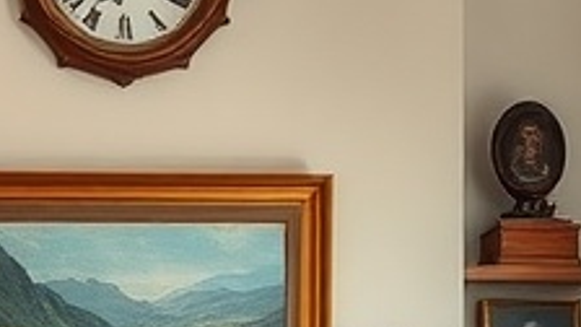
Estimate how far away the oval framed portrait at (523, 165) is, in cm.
573.4
